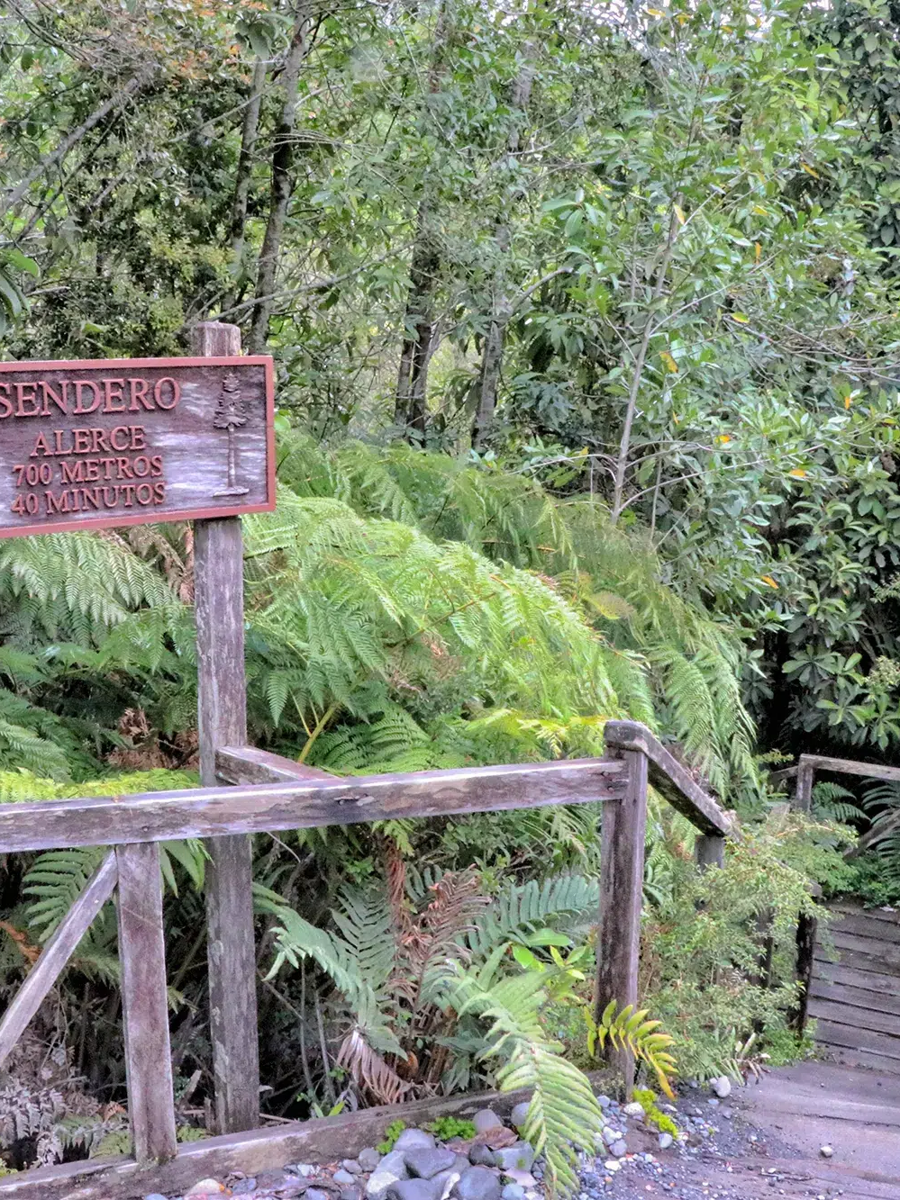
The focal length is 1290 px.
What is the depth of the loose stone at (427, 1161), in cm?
328.7
